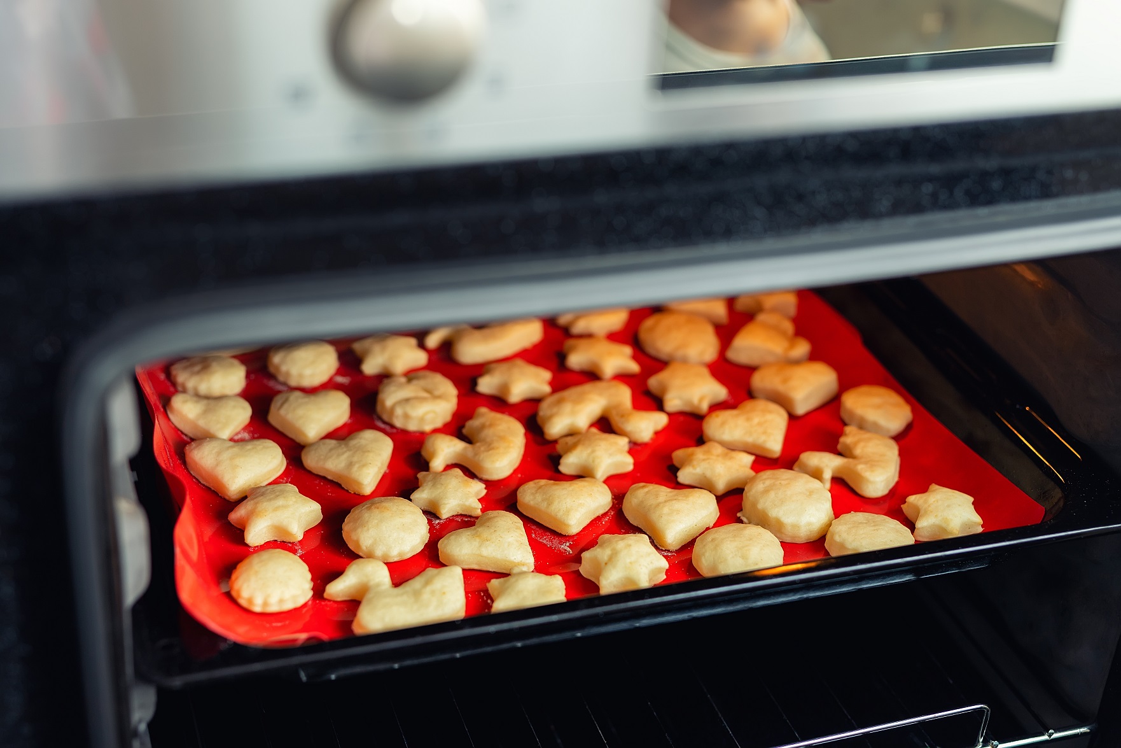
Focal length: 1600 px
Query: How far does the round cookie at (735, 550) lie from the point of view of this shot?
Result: It's roughly 78.0 cm from the lens.
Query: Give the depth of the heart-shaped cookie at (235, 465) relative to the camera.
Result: I'd say 80.0 cm.
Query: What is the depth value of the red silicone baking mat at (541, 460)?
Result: Depth: 85.9 cm.
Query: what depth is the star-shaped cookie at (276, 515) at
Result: I'd say 77.3 cm.
